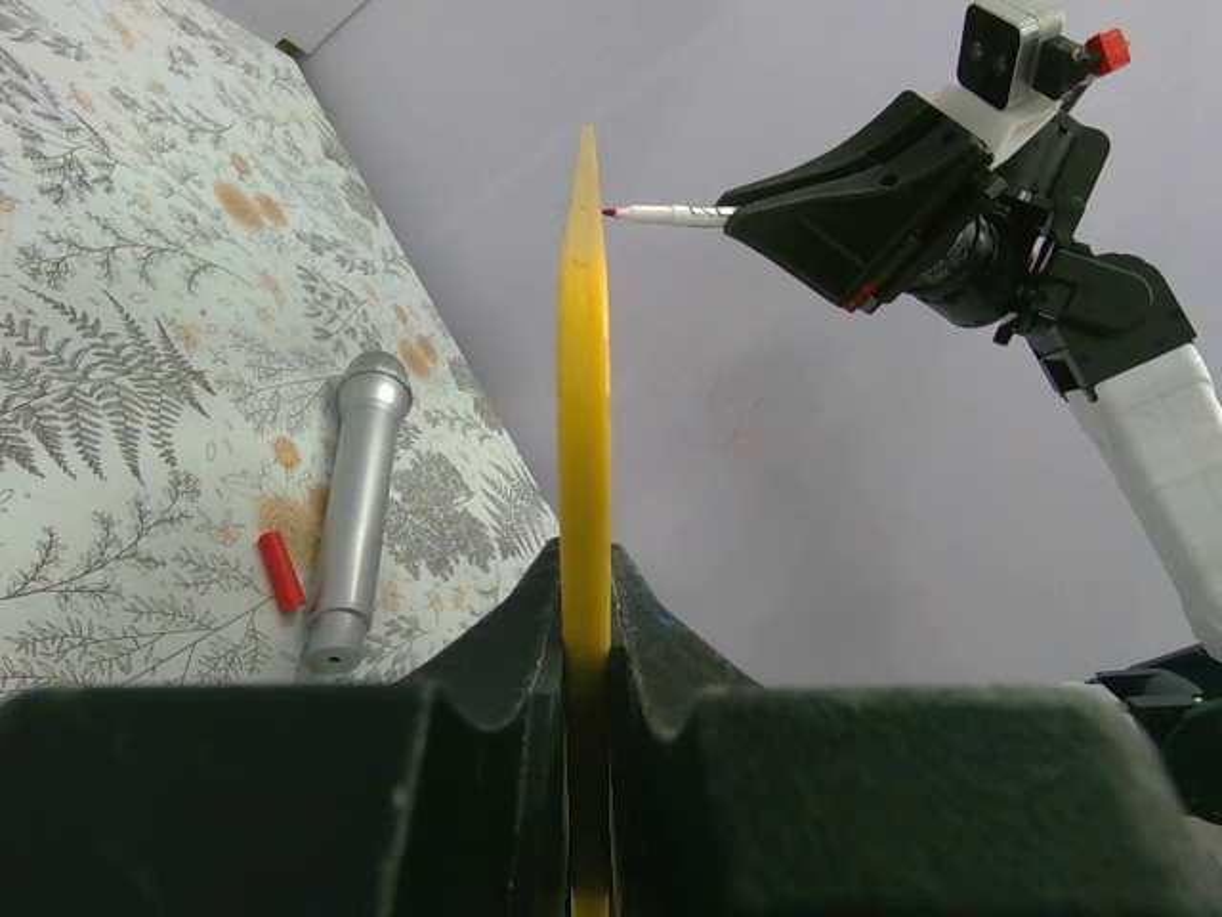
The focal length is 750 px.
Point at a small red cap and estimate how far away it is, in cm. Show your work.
Location: (291, 597)
Opposite edges: (268, 531), (295, 611)
Size in pixels = sqrt((295 - 268)^2 + (611 - 531)^2) = 84 px
Physical size: about 4.3 cm
Distance from the camera = focal length * physical size / size in pixels = 750 * 4.3 / 84 = 38.4 cm
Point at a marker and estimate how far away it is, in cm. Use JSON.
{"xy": [669, 214], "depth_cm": 35.4}
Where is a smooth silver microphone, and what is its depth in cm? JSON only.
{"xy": [375, 390], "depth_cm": 48.3}
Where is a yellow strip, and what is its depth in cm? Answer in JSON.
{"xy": [583, 354], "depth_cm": 8.5}
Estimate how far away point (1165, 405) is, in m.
0.404
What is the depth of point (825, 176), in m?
0.377
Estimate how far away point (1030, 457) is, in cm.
68.2
